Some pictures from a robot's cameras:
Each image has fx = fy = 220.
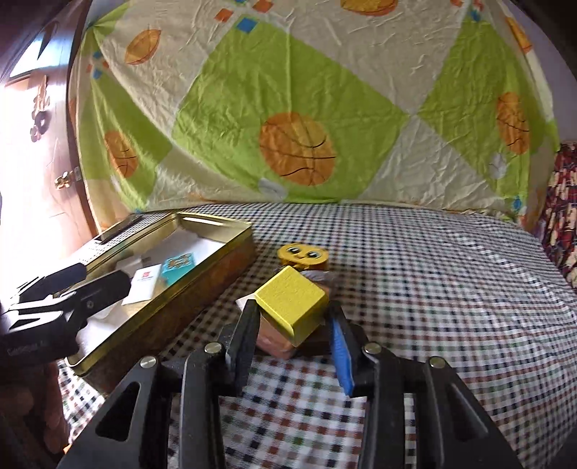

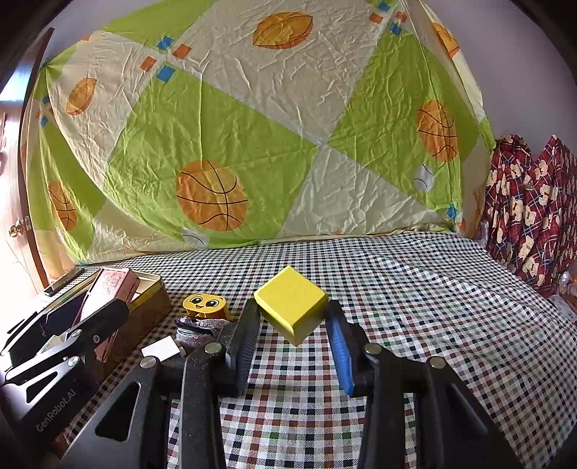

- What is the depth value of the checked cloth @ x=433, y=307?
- 9.6 inches
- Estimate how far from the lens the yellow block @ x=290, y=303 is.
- 4.0 inches
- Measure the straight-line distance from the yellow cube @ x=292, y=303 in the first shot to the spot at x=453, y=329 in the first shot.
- 7.4 inches
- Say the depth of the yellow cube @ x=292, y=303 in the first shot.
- 4.0 inches
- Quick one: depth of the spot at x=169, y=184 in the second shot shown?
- 16.1 inches
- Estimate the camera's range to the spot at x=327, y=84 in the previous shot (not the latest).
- 13.1 inches
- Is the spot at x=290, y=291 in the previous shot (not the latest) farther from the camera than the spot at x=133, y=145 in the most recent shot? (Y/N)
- N
